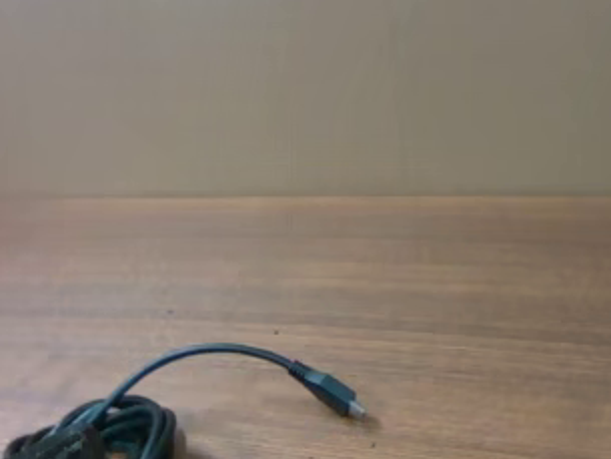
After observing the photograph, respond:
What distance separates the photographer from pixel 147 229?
708mm

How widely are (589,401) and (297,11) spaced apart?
0.44 metres

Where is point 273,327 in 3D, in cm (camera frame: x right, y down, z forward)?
(-2.1, 7.2, 48.8)

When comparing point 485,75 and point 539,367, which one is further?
point 485,75

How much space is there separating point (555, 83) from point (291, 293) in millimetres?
295

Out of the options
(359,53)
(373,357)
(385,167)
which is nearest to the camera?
(373,357)

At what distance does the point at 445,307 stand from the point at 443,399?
9.7cm

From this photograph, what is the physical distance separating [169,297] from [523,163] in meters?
0.34

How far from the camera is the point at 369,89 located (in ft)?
2.06

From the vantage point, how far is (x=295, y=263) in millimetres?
572

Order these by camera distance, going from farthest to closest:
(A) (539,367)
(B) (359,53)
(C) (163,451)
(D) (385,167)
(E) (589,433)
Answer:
1. (D) (385,167)
2. (B) (359,53)
3. (A) (539,367)
4. (C) (163,451)
5. (E) (589,433)

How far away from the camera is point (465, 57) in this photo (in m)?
0.57

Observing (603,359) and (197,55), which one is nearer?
(603,359)

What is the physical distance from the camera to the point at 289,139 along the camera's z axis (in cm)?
68.9

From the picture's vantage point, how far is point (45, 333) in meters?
0.55

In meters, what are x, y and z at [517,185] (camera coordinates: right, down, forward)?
(0.207, -0.043, 0.608)

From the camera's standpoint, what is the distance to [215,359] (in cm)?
46.6

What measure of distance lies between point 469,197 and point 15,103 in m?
0.54

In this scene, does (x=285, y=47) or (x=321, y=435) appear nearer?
(x=321, y=435)

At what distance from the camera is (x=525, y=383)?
37.2 centimetres

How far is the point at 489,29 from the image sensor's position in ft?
1.81

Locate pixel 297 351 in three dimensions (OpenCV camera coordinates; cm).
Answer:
(-0.3, 8.3, 45.2)

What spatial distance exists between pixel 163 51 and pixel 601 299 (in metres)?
0.50
